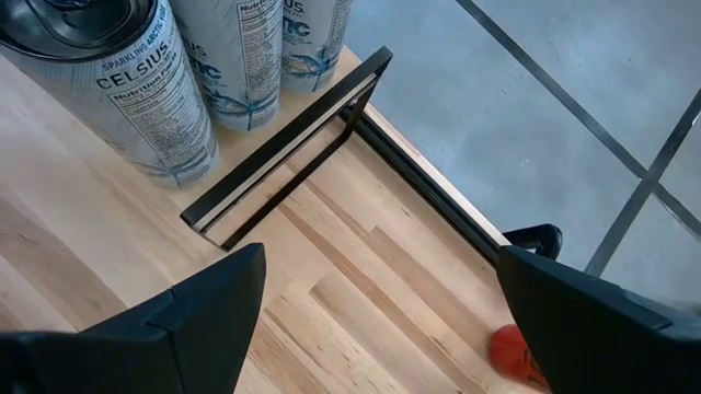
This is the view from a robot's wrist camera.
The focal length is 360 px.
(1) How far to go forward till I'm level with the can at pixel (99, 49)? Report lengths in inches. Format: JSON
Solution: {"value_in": 1.2}
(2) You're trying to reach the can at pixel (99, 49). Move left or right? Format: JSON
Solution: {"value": "left"}
